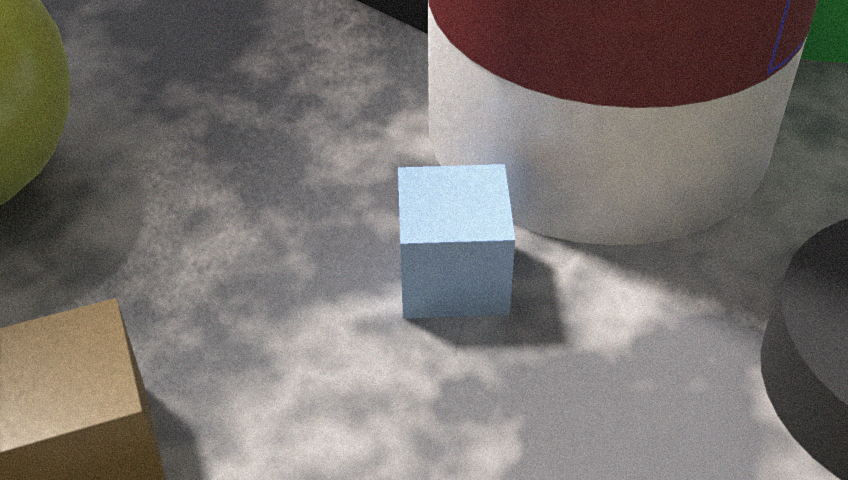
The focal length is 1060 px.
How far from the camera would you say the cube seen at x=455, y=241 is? approximately 8.4 inches
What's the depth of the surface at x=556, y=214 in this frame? approximately 9.5 inches
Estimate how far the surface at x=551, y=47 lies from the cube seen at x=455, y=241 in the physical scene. approximately 1.7 inches
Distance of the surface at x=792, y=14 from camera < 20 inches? yes
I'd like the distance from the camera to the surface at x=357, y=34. approximately 12.0 inches
